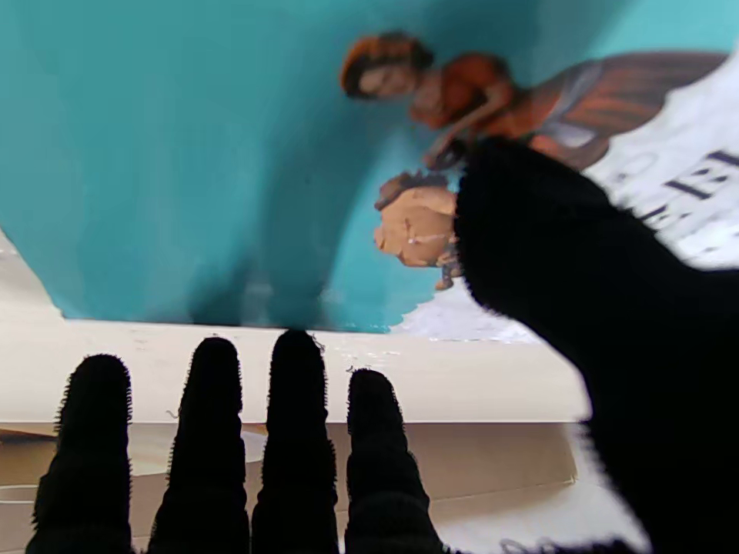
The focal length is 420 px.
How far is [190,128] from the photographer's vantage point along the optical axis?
73mm

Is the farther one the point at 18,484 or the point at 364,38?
the point at 18,484

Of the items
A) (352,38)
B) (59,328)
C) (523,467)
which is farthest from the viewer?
(523,467)

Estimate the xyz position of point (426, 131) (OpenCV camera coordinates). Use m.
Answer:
(0.010, -0.027, 0.080)

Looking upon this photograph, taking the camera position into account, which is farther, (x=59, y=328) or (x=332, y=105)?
(x=59, y=328)

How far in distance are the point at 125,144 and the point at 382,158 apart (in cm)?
5.0

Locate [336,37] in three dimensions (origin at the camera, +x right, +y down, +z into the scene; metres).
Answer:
(-0.005, -0.035, 0.060)

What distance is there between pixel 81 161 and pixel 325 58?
0.175ft

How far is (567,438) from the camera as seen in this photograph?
23.99 inches

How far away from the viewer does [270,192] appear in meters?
0.091

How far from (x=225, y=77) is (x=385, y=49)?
0.082 ft

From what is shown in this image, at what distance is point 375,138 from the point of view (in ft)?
0.263

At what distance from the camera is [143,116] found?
0.227 feet

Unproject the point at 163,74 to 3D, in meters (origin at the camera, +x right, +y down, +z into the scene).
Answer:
(-0.032, -0.032, 0.062)

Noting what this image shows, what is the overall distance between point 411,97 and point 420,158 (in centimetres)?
1.5

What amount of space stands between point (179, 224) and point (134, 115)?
0.113 ft

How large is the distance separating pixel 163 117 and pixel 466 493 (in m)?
0.560

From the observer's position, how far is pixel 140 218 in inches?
3.78

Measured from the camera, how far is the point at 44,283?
4.74 inches

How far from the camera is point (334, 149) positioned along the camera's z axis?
3.21 inches

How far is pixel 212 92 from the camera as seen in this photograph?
0.067 metres

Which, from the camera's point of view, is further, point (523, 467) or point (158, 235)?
point (523, 467)

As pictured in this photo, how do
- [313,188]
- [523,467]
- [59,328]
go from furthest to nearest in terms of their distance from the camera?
[523,467]
[59,328]
[313,188]
